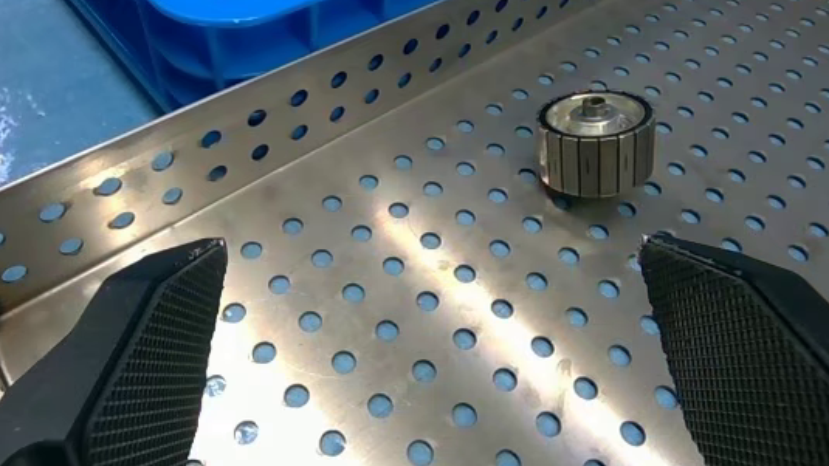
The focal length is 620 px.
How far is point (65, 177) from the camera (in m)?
0.160
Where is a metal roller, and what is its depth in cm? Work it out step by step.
Position in the image: (597, 133)
Endpoints: (538, 144), (653, 144)
Apparent span = 653 - 538 = 115 px
Physical span ≈ 3.6 cm
Depth = focal length · physical span / apparent span = 620 · 3.6 / 115 = 19.4 cm
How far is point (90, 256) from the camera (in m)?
0.184
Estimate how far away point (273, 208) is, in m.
0.205
